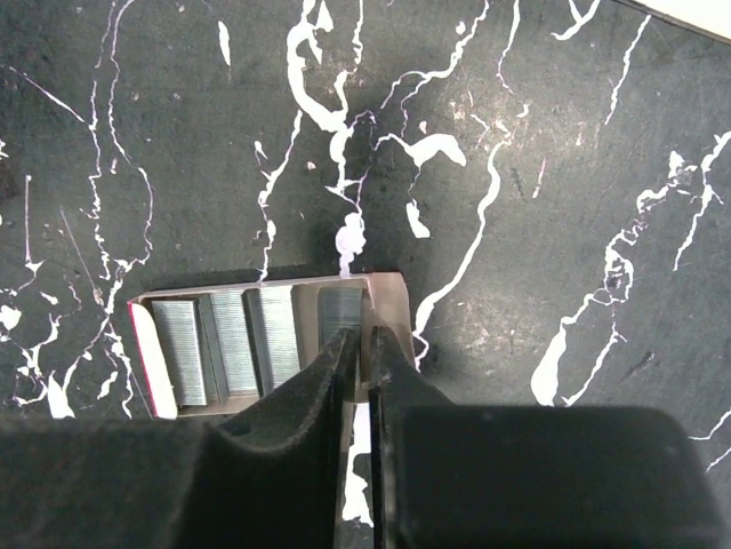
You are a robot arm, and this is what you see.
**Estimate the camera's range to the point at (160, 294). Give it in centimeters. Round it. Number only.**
15

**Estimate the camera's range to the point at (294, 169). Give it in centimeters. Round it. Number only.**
14

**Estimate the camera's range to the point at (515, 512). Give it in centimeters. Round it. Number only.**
3

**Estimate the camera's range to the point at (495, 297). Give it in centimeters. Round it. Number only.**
15

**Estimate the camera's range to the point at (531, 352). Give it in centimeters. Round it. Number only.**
15

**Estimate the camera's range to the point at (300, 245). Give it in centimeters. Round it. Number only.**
15

